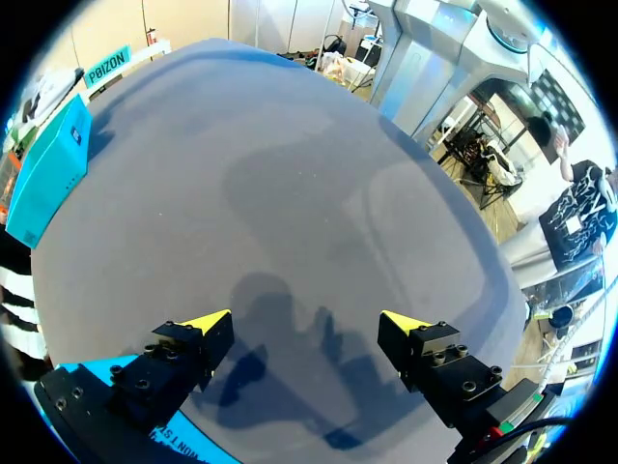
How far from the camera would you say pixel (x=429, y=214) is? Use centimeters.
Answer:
31.3
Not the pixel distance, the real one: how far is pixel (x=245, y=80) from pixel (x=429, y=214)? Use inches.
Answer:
20.1
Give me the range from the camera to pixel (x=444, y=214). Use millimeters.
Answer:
322
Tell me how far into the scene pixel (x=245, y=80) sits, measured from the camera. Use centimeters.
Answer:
38.2
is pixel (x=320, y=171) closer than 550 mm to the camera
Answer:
yep
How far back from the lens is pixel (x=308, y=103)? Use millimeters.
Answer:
368
